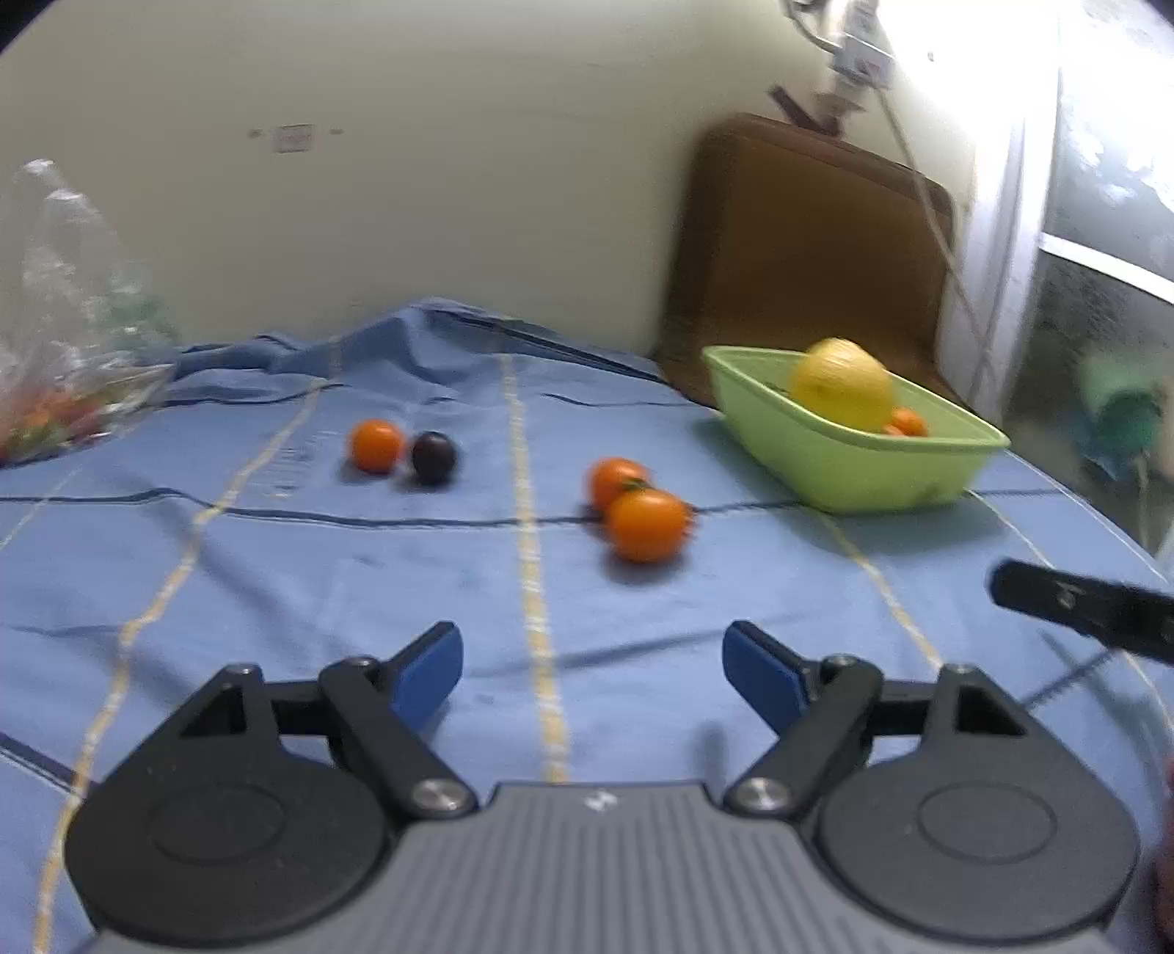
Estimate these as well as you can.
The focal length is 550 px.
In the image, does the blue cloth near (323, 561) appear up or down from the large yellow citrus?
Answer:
down
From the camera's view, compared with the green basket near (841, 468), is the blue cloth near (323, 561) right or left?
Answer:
left
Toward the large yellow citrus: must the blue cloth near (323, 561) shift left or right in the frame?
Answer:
right
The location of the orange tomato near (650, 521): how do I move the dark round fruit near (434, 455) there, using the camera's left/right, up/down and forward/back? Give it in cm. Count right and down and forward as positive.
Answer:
10.2, 3.1, -4.2
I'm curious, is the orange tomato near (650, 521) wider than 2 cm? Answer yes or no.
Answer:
Yes
